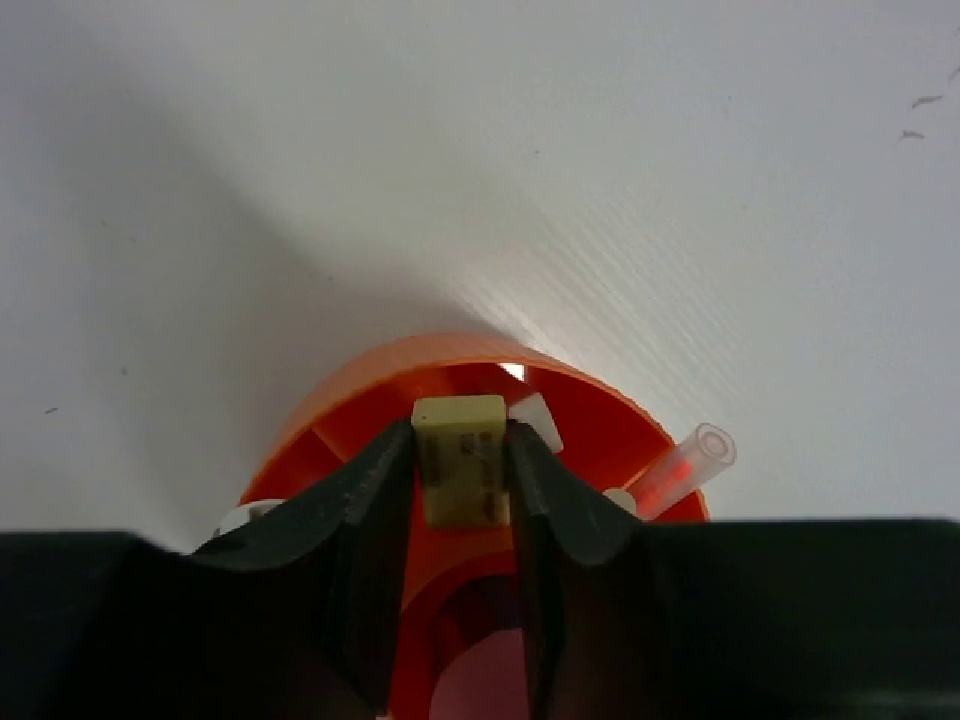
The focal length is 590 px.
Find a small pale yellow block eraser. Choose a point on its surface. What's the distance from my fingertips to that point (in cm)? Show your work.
Where the fingertips would meet: at (458, 433), depth ≈ 14.9 cm
Small pale yellow block eraser: at (459, 456), depth ≈ 13.9 cm
Forward = object depth - fingertip depth = 13.9 - 14.9 = -1.0 cm
Right of the fingertips ≈ 0.1 cm
Down from the fingertips ≈ 0.4 cm
Distance = √(forward² + right² + down²) = √((-1.0)² + 0.1² + 0.4²) = 1.1 cm
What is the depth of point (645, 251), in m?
0.27
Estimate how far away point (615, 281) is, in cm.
26.4
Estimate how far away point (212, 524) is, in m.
0.24
